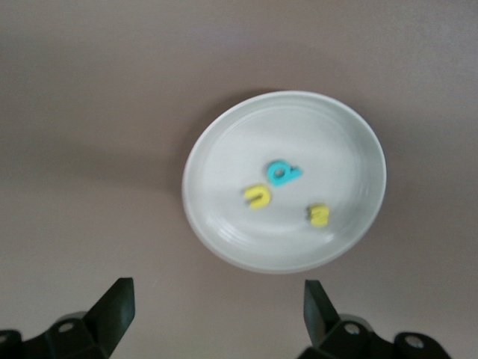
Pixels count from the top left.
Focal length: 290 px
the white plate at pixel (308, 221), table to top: 2.4 cm
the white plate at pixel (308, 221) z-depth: 32.4 cm
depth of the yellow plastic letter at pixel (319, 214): 31.4 cm
